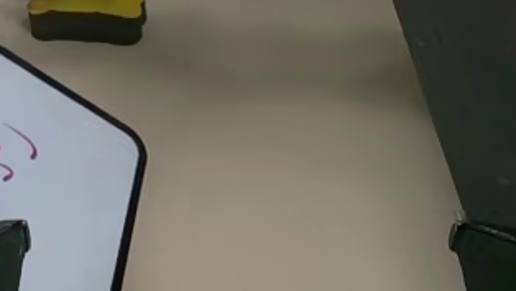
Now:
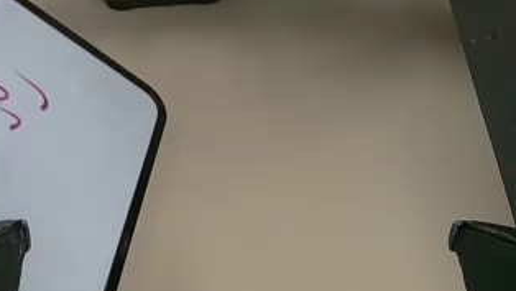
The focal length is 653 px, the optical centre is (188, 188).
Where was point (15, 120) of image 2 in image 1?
[7, 172]
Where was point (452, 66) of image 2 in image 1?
[407, 92]
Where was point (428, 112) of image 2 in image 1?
[387, 138]
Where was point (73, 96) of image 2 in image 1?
[58, 142]
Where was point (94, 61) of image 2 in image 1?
[75, 107]
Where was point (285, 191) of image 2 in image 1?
[260, 221]
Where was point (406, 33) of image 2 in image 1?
[363, 62]
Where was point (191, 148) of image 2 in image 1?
[169, 183]
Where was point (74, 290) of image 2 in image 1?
out of view
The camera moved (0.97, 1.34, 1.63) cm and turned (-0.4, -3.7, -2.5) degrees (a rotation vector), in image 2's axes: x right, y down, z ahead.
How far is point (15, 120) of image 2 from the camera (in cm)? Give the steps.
Match in image 1: (7, 172)
Lens distortion: small
Corrected for the turn = (7, 172) rotated by (0.4, 3.7, 2.5) degrees = (53, 161)
Parallax in y = 161 − 120 = 41 px
Pixels from centre = 161 − 188 = -27 px
Depth = (focal length × move down − pixels from centre × move ahead) / parallax = (653 × 1.34 − (-27) × 1.63) / 41 = (875.02 − (-44.01)) / 41 = 919.03 / 41 = 22.4 cm
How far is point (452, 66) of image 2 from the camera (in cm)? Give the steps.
Match in image 1: (407, 92)
Lens distortion: small
Corrected for the turn = (407, 92) rotated by (0.4, 3.7, 2.5) degrees = (459, 96)
Parallax in y = 96 − 66 = 30 px
Pixels from centre = 96 − 188 = -92 px
Depth = (focal length × move down − pixels from centre × move ahead) / parallax = (653 × 1.34 − (-92) × 1.63) / 30 = (875.02 − (-149.96)) / 30 = 1024.98 / 30 = 34.2 cm
